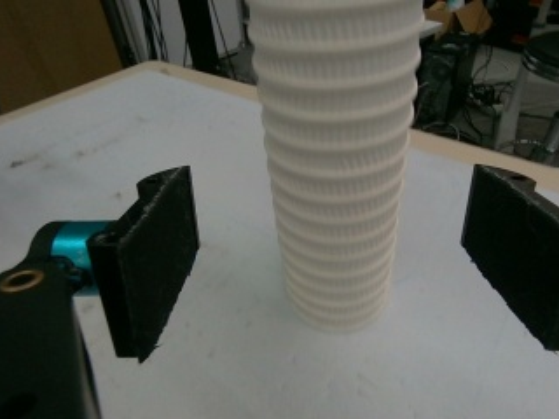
Distance of the surface at 173,34 from the lens, in mm? Roughly is fine.
1742 millimeters from the camera.
Looking at this photo, what's the depth of the surface at 481,400, in mm? Roughly is fine.
Maybe 218 millimeters.
Tell me how far it is between the surface at 14,74 and the surface at 467,302. Give it in mm. Roughly is fine.
About 2021 millimeters apart.
Tell me whether the surface at 365,341 is closer to the camera than the surface at 14,74. True or false?
True
For this image, is the surface at 271,210 less than 700 millimeters away from the camera? True or false?
True
